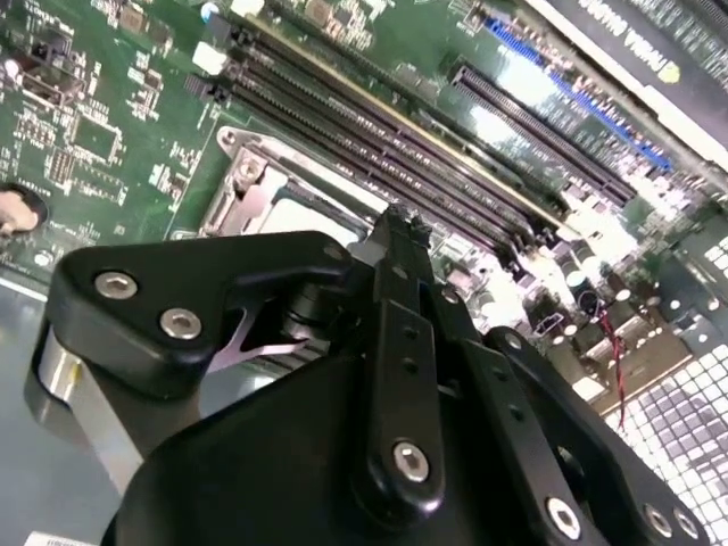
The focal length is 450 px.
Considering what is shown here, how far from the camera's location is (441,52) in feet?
0.52

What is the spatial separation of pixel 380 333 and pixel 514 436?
30 millimetres

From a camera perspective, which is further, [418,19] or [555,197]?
[555,197]

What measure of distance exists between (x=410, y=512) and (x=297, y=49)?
119mm

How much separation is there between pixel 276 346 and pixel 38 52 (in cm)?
13.7

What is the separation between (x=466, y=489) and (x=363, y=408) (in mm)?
21

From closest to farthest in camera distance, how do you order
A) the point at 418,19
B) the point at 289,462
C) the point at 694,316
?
the point at 289,462 < the point at 418,19 < the point at 694,316

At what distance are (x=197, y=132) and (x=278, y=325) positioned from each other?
0.341ft

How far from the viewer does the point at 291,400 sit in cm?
7.2

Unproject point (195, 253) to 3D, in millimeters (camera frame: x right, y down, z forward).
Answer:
(-33, -3, 89)

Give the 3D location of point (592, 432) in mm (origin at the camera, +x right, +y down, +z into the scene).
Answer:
(48, 34, 93)

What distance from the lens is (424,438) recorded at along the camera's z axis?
2.66 inches

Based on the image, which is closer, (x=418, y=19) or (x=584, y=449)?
(x=584, y=449)

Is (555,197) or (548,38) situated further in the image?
(555,197)

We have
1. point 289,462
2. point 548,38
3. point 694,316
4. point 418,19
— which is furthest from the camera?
point 694,316

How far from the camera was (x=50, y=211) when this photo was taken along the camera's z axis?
197 millimetres

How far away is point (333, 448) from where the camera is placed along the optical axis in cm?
6.8

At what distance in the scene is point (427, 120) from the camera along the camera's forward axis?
16.5 centimetres

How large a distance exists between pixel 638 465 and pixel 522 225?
11.9 centimetres

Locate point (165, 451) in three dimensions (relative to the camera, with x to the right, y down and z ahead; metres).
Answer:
(-0.025, 0.023, 0.057)

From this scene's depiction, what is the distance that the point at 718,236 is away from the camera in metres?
0.19

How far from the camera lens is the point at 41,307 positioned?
0.703 feet

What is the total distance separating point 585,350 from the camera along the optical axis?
0.731 feet
